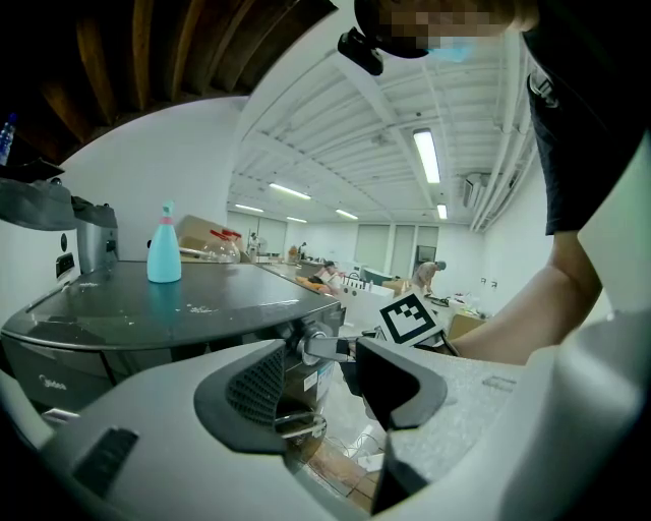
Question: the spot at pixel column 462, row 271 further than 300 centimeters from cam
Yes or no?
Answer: Yes.

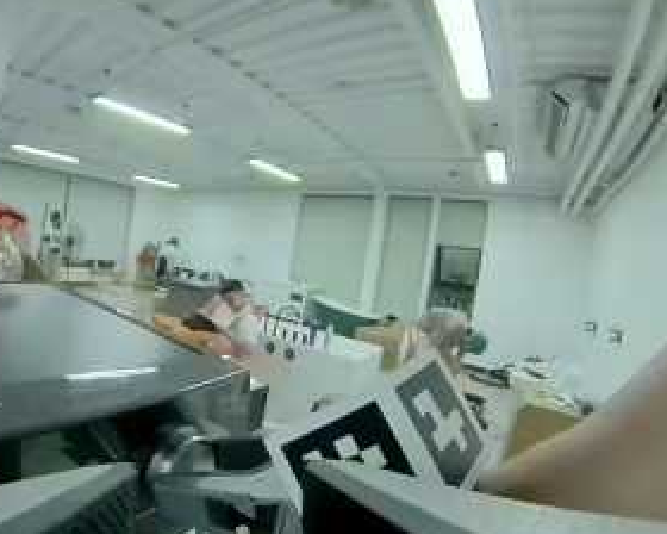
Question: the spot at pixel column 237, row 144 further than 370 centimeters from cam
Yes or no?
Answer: Yes.

